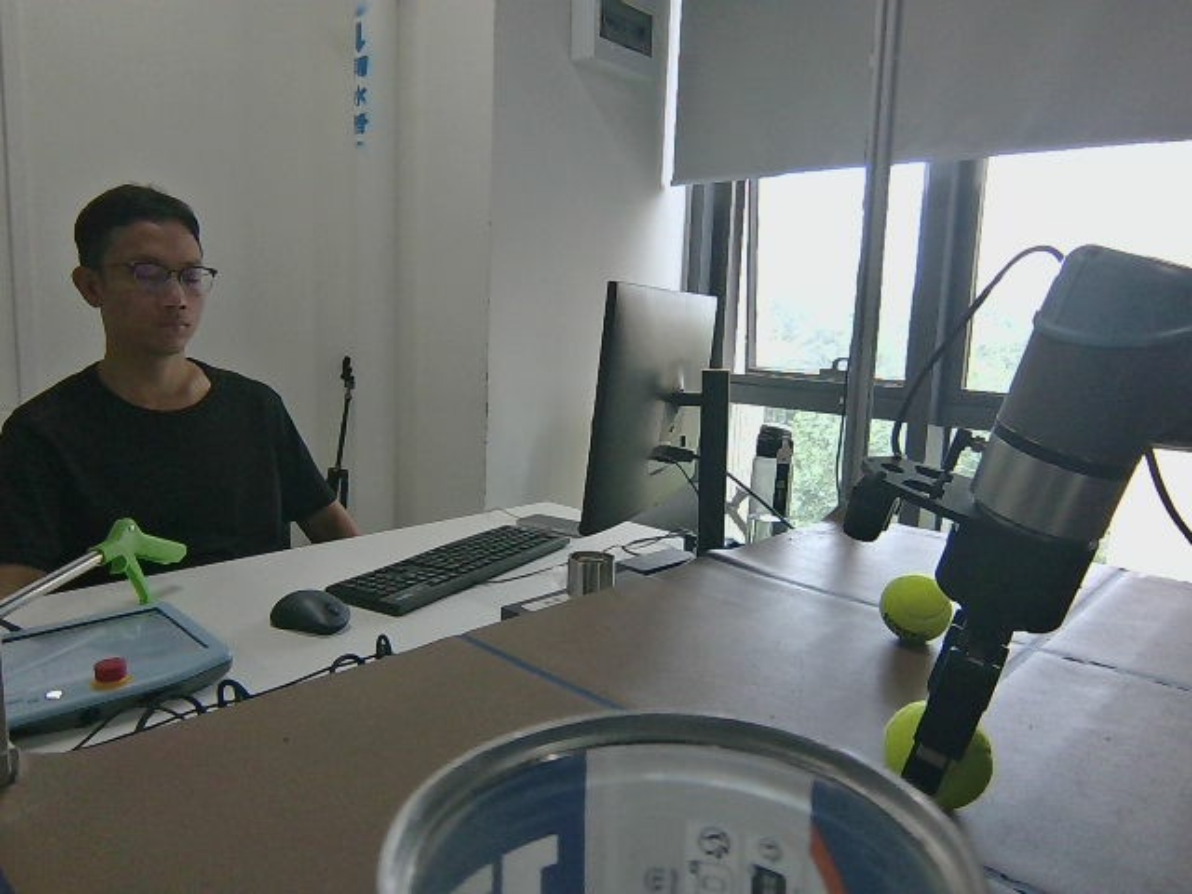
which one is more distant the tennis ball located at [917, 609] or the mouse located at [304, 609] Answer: The mouse.
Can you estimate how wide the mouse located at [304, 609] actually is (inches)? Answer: 2.4 inches.
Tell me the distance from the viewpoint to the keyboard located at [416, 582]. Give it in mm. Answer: 1249 millimetres.
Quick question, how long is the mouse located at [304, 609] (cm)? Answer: 9.4 centimetres.
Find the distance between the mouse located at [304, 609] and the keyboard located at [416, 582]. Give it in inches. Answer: 7.4 inches.
